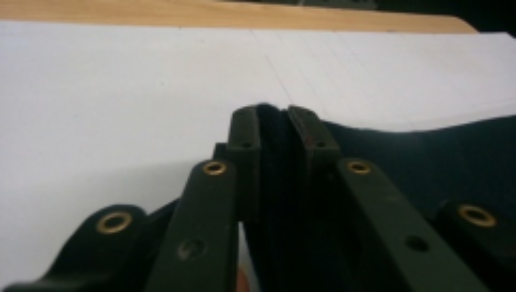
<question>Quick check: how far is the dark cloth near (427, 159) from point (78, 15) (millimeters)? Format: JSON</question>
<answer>{"value_mm": 368}</answer>
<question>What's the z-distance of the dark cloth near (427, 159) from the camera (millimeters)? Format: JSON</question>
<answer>{"value_mm": 227}</answer>
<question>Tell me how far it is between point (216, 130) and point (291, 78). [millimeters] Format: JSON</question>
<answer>{"value_mm": 104}</answer>
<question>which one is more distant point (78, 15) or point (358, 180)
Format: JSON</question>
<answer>{"value": "point (78, 15)"}</answer>
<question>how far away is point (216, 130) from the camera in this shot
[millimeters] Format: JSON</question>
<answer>{"value_mm": 201}</answer>
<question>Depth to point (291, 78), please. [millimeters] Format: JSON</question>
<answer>{"value_mm": 261}</answer>
